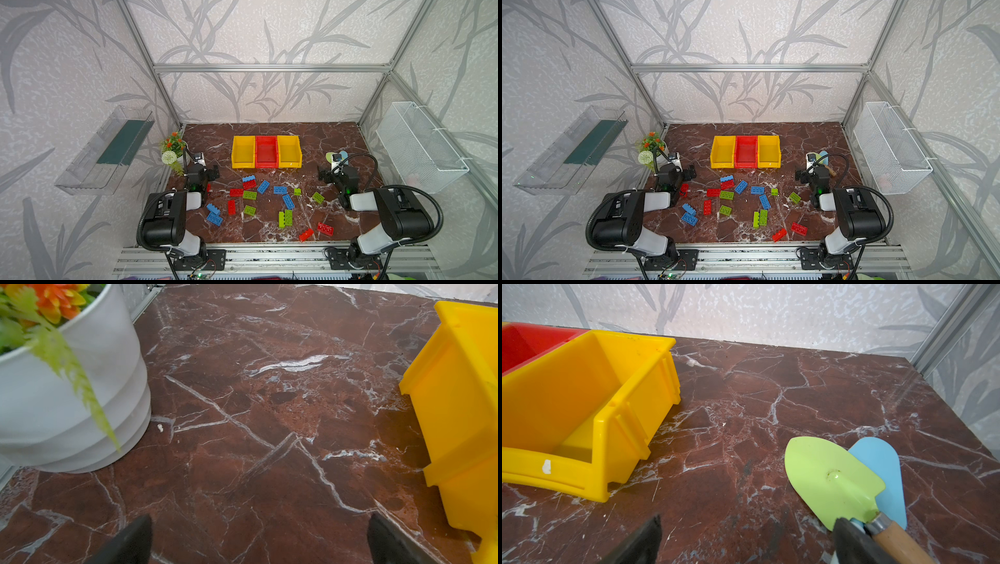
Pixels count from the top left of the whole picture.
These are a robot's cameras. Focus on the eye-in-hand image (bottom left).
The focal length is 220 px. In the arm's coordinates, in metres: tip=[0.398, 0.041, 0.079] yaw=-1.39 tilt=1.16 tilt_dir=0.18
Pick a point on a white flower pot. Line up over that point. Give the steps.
White flower pot: at (51, 398)
Going straight down, the gripper lands at: (257, 554)
Gap right in the picture ≈ -0.100 m
Gap up in the picture ≈ 0.049 m
Picture right, in the arm's axes = (cos(yaw), sin(yaw)) = (cos(-1.39), sin(-1.39)) = (0.180, -0.984)
Picture up, in the arm's axes = (-sin(yaw), cos(yaw)) = (0.984, 0.180)
Move = gap right × picture right + gap up × picture up = -0.100 × (0.180, -0.984) + 0.049 × (0.984, 0.180) = (0.030, 0.107) m
New position = tip + move = (0.398, 0.041) + (0.030, 0.107) = (0.428, 0.148) m
Length of the move = √(0.030² + 0.107²) = 0.111 m
Lined up already (within 0.02 m)? 0.111 ≥ 0.02, so no
